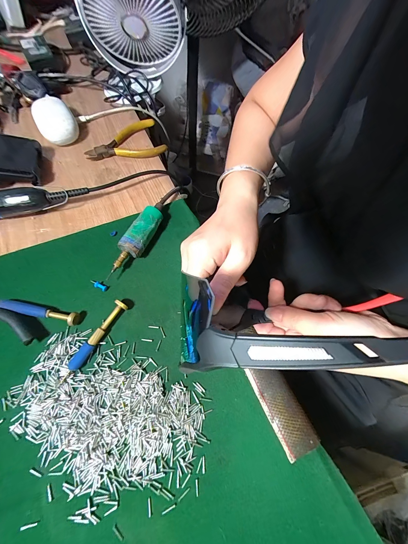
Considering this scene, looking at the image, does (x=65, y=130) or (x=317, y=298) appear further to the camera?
(x=65, y=130)

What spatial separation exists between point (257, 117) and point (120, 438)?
14.67 inches

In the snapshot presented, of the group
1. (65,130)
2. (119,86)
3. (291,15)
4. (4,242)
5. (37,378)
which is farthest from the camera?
(291,15)

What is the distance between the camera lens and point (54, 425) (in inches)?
8.19

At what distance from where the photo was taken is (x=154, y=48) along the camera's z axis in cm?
39.8

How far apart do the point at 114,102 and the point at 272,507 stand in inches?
23.14

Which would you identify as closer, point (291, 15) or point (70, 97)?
point (70, 97)

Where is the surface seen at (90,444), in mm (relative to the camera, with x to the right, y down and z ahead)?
(-101, 154, 201)

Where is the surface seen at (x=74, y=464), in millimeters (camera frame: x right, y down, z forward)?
(-113, 168, 197)

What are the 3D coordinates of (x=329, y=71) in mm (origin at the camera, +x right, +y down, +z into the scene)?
(100, -159, 179)

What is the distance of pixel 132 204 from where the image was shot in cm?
32.3

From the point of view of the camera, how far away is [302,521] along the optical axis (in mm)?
190

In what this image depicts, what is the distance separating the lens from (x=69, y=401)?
21.6cm

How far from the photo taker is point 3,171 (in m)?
0.295

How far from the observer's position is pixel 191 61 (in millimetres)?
822

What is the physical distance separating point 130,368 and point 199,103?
1279mm

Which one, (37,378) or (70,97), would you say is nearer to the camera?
(37,378)

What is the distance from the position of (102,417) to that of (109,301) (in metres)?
0.114

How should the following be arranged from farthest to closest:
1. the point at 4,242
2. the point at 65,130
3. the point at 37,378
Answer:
the point at 65,130 > the point at 4,242 > the point at 37,378

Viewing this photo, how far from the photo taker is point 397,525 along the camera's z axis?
1.908 feet

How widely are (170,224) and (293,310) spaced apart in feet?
0.619

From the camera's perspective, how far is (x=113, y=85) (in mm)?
412

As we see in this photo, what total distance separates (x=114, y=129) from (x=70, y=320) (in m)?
0.334
